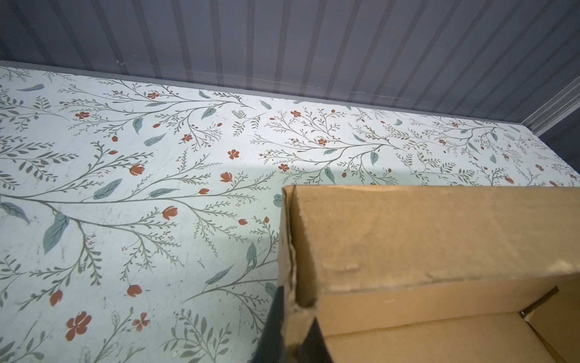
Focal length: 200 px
Question: Find the distance between the spot at (105, 340) and the camera. Measure in cm. Format: JSON
Answer: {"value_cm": 16.0}

Question: Compute the depth of the spot at (286, 148) in camera coordinates. Measure in cm. Format: JSON
Answer: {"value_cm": 31.7}

Question: I want the one farther from the camera, the spot at (261, 346) or the spot at (482, 226). Format: JSON
Answer: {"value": "spot at (482, 226)"}

Question: The spot at (223, 242) — depth? Measure in cm. Format: JSON
Answer: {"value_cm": 21.9}

Question: Need the closer of the spot at (373, 83) and the spot at (234, 23) to the camera. Format: JSON
Answer: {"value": "spot at (234, 23)"}

Question: The spot at (234, 23) is how far from the spot at (105, 340)? Measure in cm. Format: JSON
Answer: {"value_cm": 40.5}

